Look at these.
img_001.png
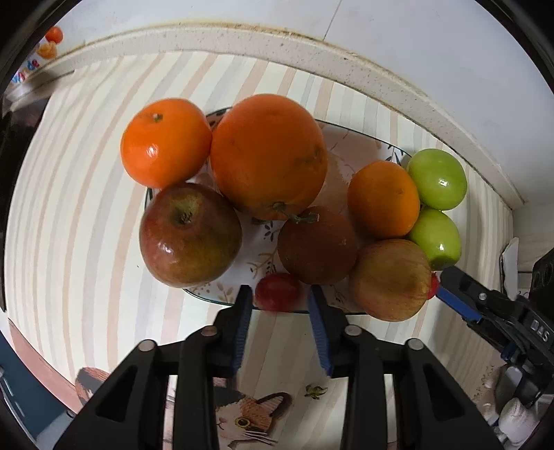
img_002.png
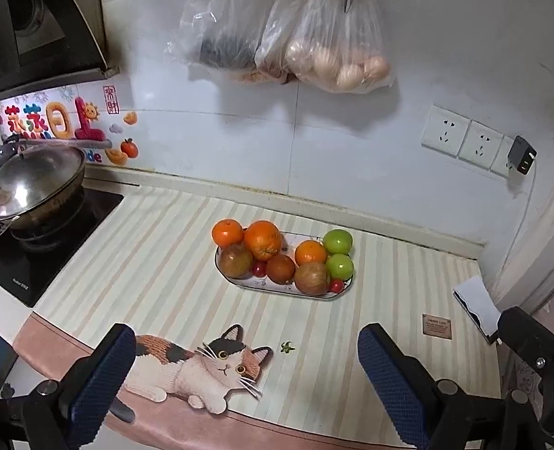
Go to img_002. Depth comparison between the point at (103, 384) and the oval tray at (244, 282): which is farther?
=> The oval tray at (244, 282)
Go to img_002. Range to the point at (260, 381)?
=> 41.8 cm
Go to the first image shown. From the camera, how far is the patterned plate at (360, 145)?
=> 17.6 cm
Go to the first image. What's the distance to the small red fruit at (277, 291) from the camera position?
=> 11.9 cm
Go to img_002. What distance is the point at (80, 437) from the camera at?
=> 5.3 cm
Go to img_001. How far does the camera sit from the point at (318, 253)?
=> 12.8 cm
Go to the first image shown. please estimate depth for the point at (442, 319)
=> 20.3 cm
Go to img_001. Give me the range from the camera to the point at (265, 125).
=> 10.0 cm
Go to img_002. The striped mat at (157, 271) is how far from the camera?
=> 56.1 cm
